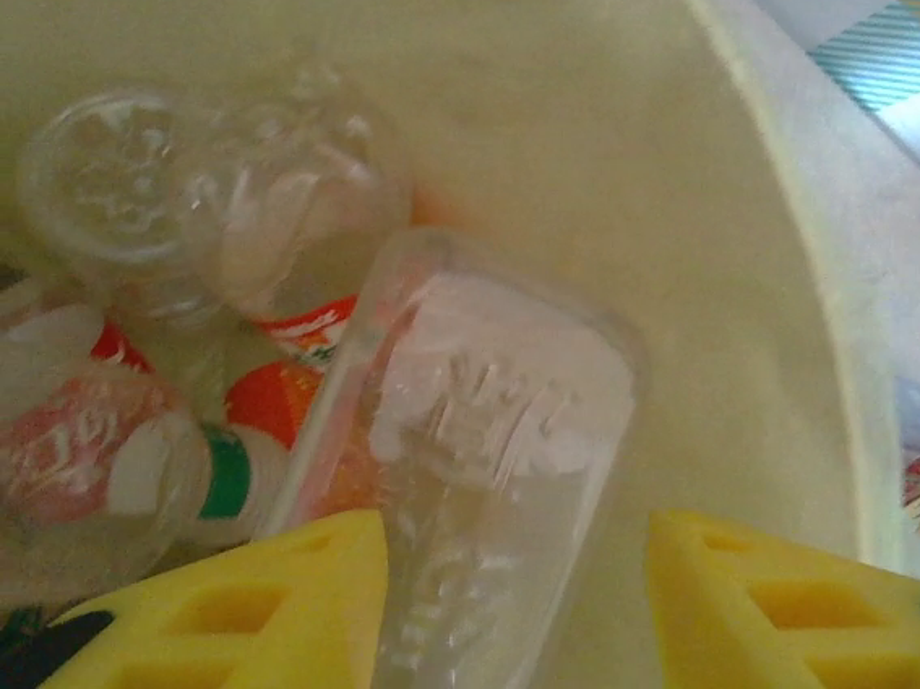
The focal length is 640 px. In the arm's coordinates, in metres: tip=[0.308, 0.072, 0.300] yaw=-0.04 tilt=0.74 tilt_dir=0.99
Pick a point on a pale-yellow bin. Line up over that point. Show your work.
Pale-yellow bin: pixel (714, 203)
Spot straight below the gripper: (290, 446)
Gap right in the picture ≈ 0.038 m
Gap up in the picture ≈ 0.056 m
Picture right, in the arm's axes = (cos(yaw), sin(yaw)) = (cos(-0.04), sin(-0.04)) = (0.999, -0.040)
Picture up, in the arm's axes = (-sin(yaw), cos(yaw)) = (0.040, 0.999)
Move = gap right × picture right + gap up × picture up = 0.038 × (0.999, -0.040) + 0.056 × (0.040, 0.999) = (0.040, 0.054) m
Goal = tip + move = (0.308, 0.072) + (0.040, 0.054) = (0.348, 0.126) m
Distance to move = √(0.040² + 0.054²) = 0.067 m
Lined up before the move (within 0.02 m)? 0.067 ≥ 0.02, so no
